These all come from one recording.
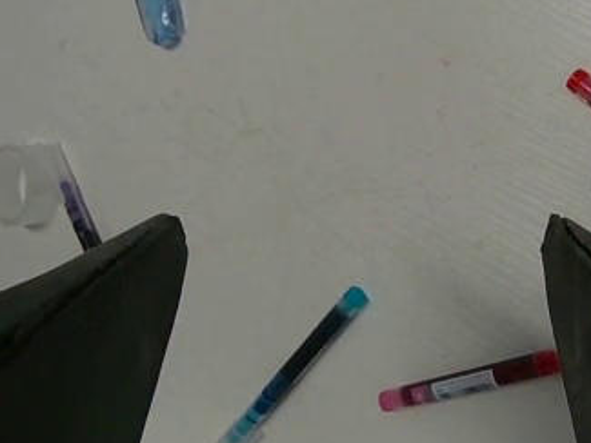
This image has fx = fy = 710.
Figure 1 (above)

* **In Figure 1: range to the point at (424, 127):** 11.9 inches
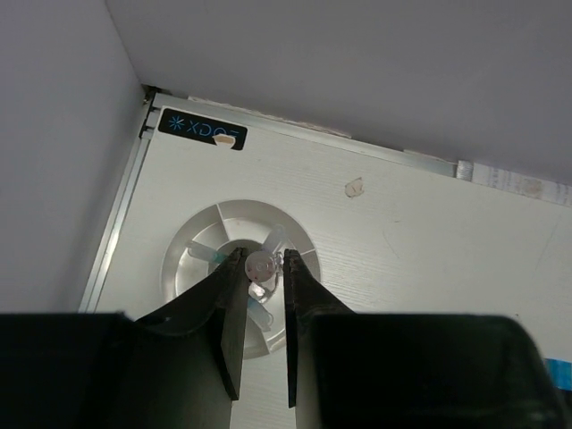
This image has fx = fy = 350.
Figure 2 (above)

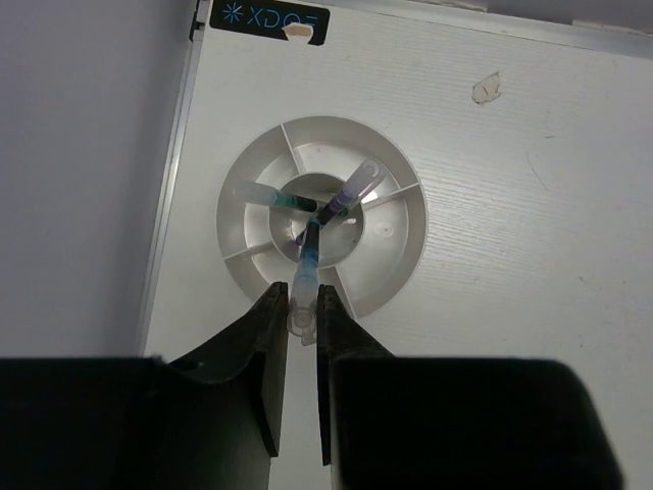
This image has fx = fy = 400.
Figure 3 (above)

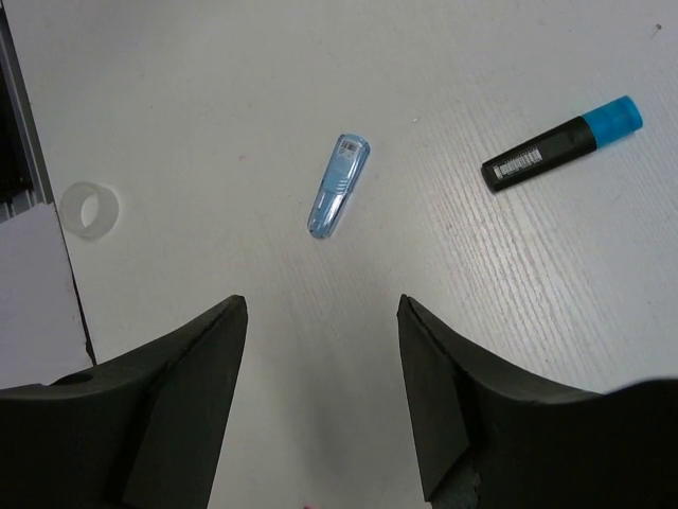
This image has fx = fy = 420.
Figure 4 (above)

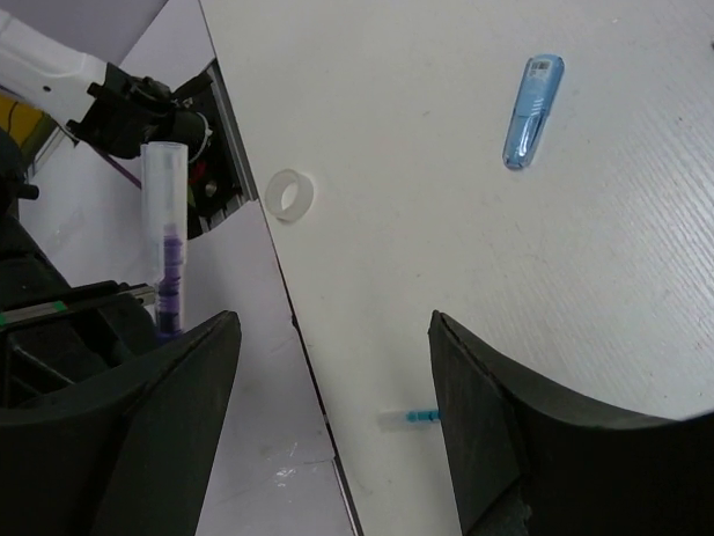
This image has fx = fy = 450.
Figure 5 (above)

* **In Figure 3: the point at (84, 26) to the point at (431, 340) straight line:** 14.7 inches
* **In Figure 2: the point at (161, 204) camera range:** 16.6 inches
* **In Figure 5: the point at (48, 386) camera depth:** 7.1 inches
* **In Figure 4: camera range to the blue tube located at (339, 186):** 12.9 inches
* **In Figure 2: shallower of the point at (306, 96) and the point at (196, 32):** the point at (196, 32)
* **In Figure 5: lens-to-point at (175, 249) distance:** 5.9 inches
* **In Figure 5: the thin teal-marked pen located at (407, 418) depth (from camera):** 14.2 inches
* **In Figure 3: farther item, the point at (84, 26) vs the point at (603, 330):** the point at (603, 330)
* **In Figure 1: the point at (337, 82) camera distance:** 12.9 inches
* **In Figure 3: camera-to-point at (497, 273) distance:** 14.2 inches
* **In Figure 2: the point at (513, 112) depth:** 15.1 inches
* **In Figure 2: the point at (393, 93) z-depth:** 15.5 inches
